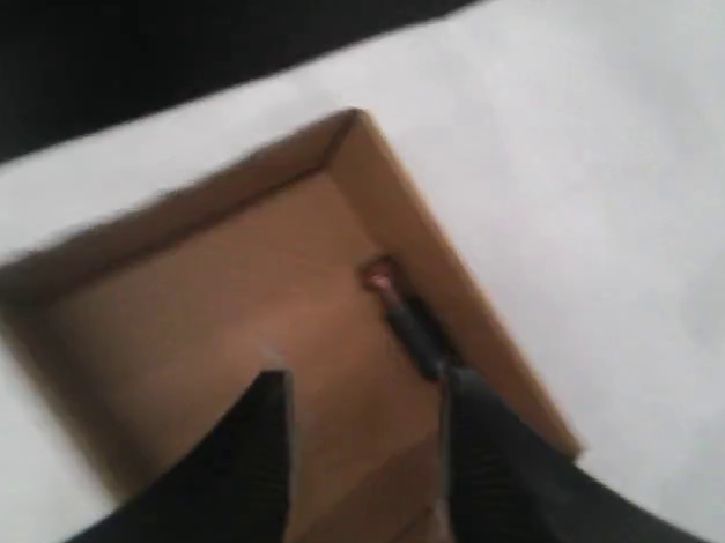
Q: The point at <587, 248> to the box at <187, 228>, how far?
A. 647 millimeters
B. 296 millimeters
C. 200 millimeters
D. 438 millimeters
A: C
Q: The point at <56, 292> to the point at <490, 449>, how far?
A. 162 millimeters
B. 341 millimeters
C. 77 millimeters
A: A
Q: The point at <486, 93> to the point at <24, 148>, how far?
A. 201 millimeters
B. 409 millimeters
A: A
Q: The point at <520, 520> to the point at <679, 458>, how far?
A. 283 millimeters
B. 1446 millimeters
C. 840 millimeters
D. 488 millimeters
A: A
Q: Which is closer to the camera if you compare the box at <187, 228> and the point at <587, 248>?
A. the box at <187, 228>
B. the point at <587, 248>
A: A
Q: What is the depth value of the point at <679, 458>?
A. 201 millimeters
B. 302 millimeters
A: B
